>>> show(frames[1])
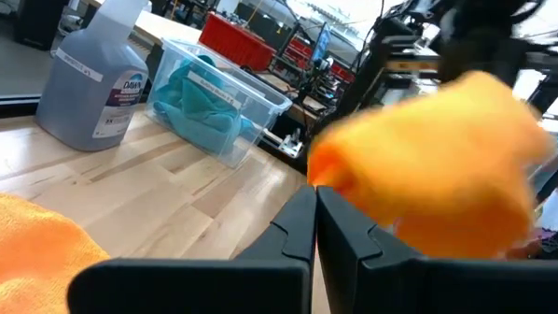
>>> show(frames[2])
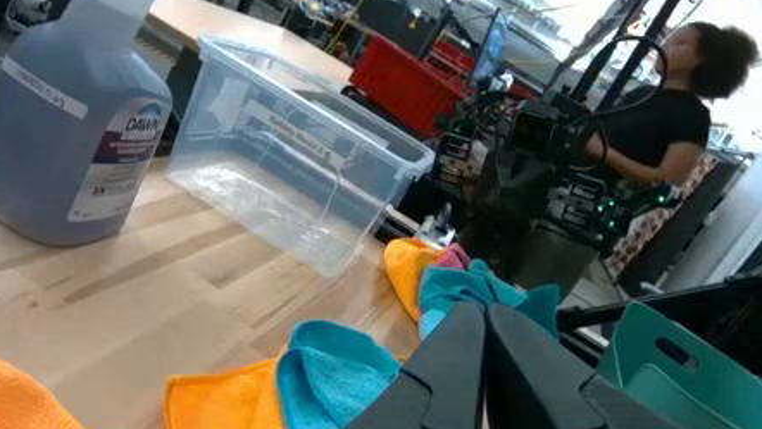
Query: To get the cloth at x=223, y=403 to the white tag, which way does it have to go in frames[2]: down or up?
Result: Up.
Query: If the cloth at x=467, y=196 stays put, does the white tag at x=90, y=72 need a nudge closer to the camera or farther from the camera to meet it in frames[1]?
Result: Closer.
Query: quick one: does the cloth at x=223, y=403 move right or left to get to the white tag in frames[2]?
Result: Left.
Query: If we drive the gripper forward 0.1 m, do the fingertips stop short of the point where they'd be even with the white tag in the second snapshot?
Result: Yes.
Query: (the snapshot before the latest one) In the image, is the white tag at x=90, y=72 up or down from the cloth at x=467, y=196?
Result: Up.
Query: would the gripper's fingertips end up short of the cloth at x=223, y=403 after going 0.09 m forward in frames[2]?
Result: Yes.
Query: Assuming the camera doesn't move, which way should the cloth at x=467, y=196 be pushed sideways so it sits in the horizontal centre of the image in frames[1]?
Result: Left.
